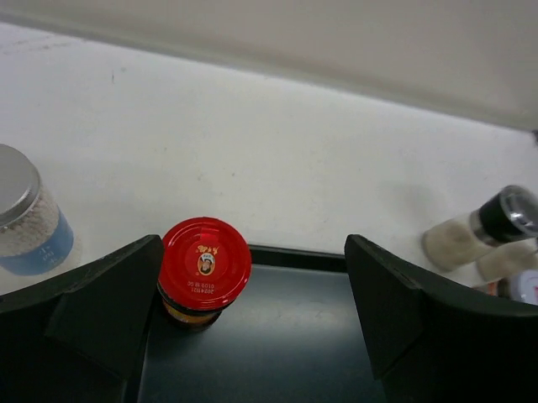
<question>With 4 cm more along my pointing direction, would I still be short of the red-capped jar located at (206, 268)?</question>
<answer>no</answer>
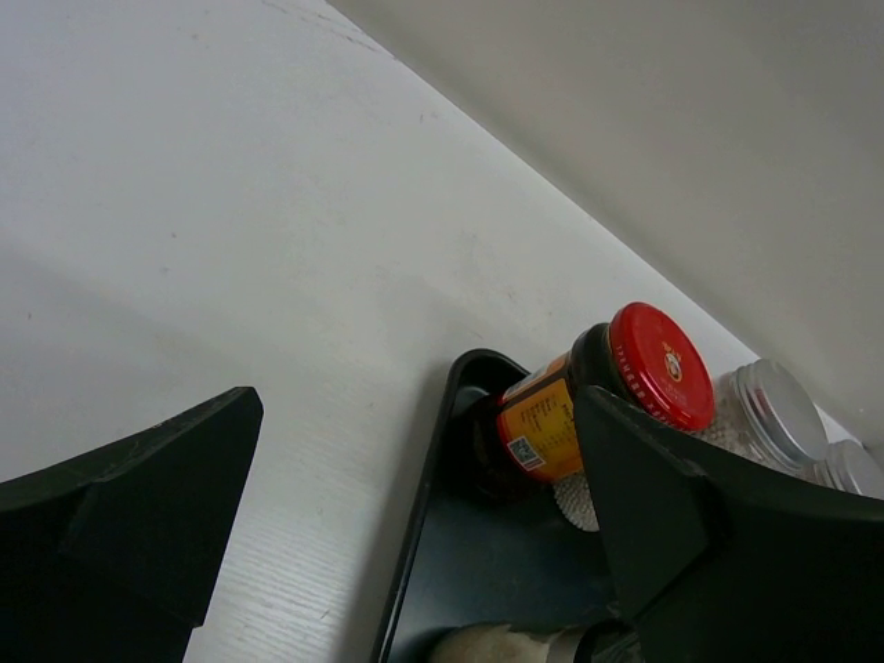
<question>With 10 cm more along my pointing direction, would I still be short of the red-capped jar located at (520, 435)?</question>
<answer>no</answer>
